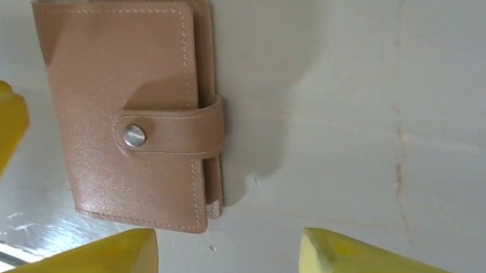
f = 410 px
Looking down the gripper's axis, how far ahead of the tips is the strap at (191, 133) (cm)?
7.2 centimeters.

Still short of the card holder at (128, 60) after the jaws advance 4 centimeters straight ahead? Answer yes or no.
Yes.

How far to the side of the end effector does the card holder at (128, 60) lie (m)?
Left 0.040 meters.

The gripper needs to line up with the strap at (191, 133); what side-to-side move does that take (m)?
Left 0.015 meters.

